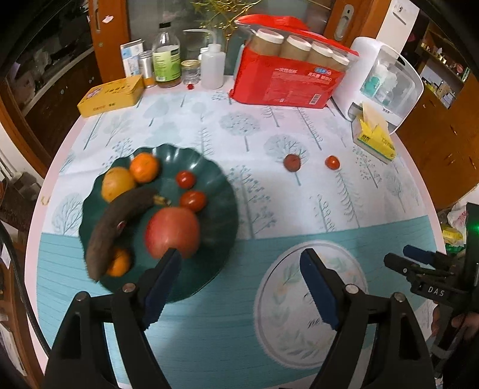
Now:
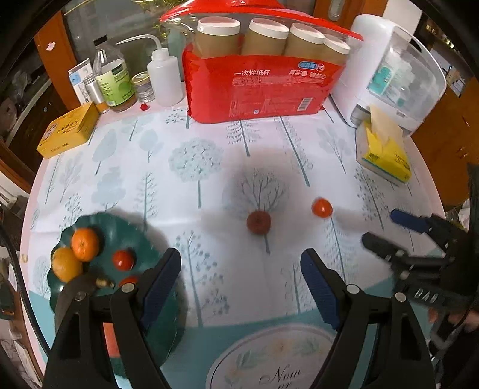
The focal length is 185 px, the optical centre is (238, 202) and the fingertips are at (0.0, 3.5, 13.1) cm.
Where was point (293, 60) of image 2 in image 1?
[312, 65]
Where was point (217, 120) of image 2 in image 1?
[253, 102]
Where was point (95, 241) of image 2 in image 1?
[158, 165]
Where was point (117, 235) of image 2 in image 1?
[179, 163]
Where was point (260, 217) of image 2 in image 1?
[294, 158]
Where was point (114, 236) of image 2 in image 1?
[175, 164]
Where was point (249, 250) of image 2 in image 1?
[286, 181]
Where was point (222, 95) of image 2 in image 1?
[263, 83]
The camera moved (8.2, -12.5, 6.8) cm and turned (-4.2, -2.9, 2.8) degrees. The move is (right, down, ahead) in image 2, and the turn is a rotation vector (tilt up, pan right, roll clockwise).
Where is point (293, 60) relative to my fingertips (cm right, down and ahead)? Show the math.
Match in image 1: (312, 65)
Lens distortion: too large to triangulate
Depth ≈ 20.0 cm
Right of the camera ≈ 8.0 cm
Down from the camera ≈ -20.8 cm
Offset = (right, down, depth) - fingertips = (8.0, -20.8, 20.0) - (0.0, 3.5, 13.1) = (8.0, -24.3, 6.9) cm
Would closing now pinch that exact spot? no
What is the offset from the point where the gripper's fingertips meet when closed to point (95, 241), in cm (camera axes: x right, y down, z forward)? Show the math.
Match in image 1: (158, 165)
Lens distortion: too large to triangulate
Depth ≈ 19.2 cm
Right of the camera ≈ -19.5 cm
Down from the camera ≈ 5.3 cm
Offset = (right, down, depth) - fingertips = (-19.5, 5.3, 19.2) - (0.0, 3.5, 13.1) = (-19.5, 1.8, 6.1) cm
Would closing now pinch that exact spot? no
